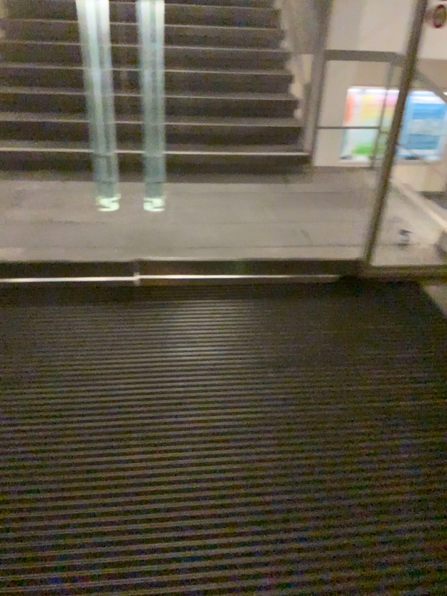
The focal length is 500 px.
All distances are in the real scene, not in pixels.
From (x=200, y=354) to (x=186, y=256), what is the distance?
86cm

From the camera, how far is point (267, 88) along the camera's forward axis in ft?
15.4

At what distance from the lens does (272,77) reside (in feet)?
15.5

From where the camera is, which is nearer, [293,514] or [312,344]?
[293,514]

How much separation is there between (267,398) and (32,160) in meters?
3.08

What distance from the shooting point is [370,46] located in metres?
4.05

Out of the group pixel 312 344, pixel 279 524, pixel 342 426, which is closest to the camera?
pixel 279 524

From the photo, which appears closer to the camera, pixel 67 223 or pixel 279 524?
pixel 279 524

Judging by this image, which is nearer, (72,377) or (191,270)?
(72,377)

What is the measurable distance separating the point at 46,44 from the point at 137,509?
4312 millimetres

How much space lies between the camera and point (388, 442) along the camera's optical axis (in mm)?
1785

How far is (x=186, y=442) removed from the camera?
1.75 m

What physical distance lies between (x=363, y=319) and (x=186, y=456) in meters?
1.19

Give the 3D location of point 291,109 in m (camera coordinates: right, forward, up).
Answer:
(0.64, 4.66, 1.70)

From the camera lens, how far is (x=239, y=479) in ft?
5.33

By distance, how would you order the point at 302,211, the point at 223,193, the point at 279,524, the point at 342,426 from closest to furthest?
the point at 279,524
the point at 342,426
the point at 302,211
the point at 223,193

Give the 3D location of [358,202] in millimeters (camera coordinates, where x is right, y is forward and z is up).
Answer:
(1027, 3768, 672)

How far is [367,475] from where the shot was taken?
1661mm

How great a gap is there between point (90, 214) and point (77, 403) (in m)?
1.82

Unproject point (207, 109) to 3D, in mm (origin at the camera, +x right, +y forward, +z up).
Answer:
(-139, 4504, 1644)

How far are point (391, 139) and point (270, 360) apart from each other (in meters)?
1.27

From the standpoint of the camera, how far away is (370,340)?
231cm

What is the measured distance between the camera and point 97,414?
1840 millimetres
